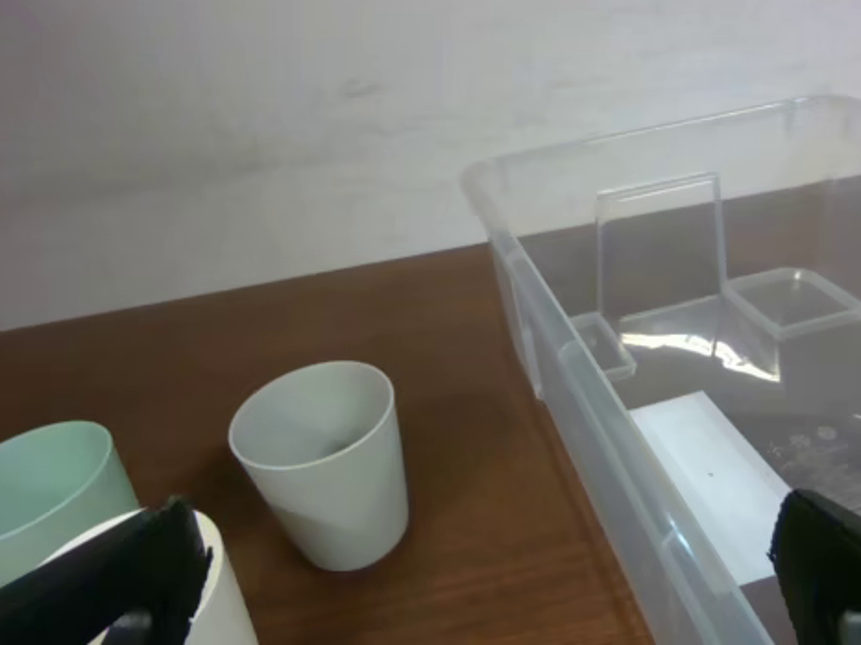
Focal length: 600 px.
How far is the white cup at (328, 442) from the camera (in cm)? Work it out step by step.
Real size ≈ 10.3 cm
Edge pixels: (284, 375), (396, 544)
Size in pixels = √((396 - 284)² + (544 - 375)²) = 203 px
Depth = focal length · real size / size in pixels = 600 · 10.3 / 203 = 30.4 cm
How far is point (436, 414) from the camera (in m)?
0.398
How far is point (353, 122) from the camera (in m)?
0.555
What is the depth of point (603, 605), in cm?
26.7
